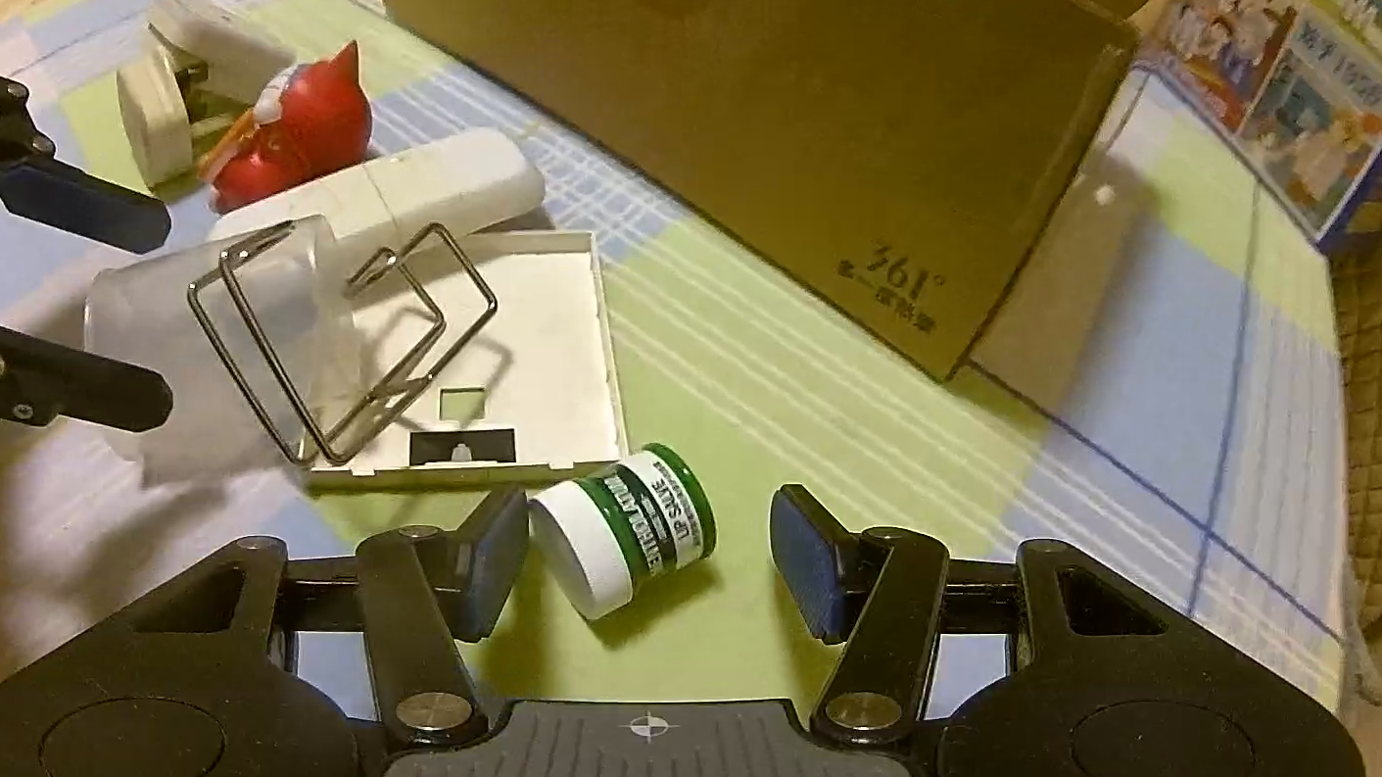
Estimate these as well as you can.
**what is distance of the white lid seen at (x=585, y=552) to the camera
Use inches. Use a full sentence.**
The estimated depth of the white lid seen at (x=585, y=552) from the camera is 5.6 in.

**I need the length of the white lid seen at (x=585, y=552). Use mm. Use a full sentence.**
The estimate for the length of the white lid seen at (x=585, y=552) is 29 mm.

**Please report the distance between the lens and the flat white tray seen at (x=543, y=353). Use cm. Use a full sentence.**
The flat white tray seen at (x=543, y=353) is at a depth of 21.1 cm.

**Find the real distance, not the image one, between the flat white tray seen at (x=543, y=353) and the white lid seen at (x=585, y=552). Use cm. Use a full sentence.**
As the crow flies, the flat white tray seen at (x=543, y=353) to the white lid seen at (x=585, y=552) is 8.0 cm.

